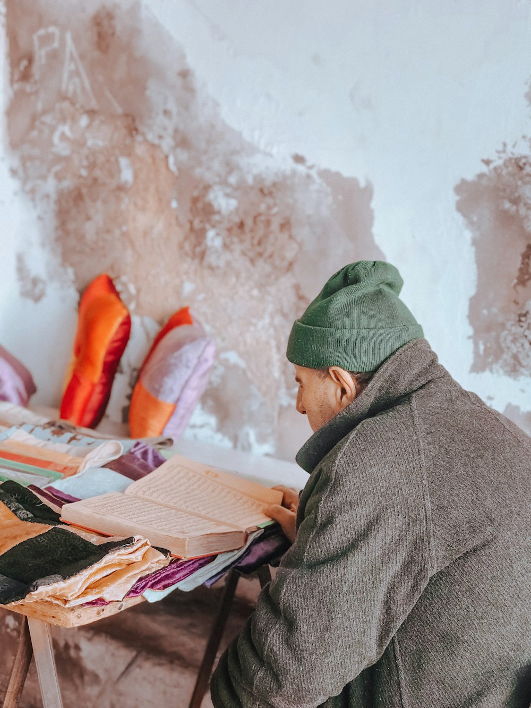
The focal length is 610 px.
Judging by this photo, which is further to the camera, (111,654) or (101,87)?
(101,87)

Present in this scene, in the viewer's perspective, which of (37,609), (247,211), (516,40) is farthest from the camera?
(247,211)

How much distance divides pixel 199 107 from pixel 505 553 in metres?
2.08

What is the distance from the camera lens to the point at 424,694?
100 centimetres

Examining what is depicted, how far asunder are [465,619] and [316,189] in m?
1.69

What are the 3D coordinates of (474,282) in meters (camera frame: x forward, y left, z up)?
(2.08, -0.72, 0.24)

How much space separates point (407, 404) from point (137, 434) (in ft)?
5.28

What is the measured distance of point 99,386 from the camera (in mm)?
2660

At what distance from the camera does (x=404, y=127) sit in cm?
212

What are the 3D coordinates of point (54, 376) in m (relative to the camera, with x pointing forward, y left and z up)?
(2.99, 1.03, -0.11)

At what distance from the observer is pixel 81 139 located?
2.75m

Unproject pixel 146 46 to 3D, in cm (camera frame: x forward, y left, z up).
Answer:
(252, 49, 127)

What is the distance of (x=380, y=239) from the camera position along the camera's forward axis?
7.27ft

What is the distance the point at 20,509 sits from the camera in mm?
1283

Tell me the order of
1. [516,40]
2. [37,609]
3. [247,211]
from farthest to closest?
[247,211] → [516,40] → [37,609]

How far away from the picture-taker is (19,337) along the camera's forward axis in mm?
3021

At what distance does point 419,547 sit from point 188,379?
5.06ft

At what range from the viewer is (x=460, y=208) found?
2.07m

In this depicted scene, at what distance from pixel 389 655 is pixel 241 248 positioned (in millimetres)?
1745

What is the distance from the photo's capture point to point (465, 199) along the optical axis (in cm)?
206

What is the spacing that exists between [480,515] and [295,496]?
0.69 m

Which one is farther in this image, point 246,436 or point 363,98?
point 246,436
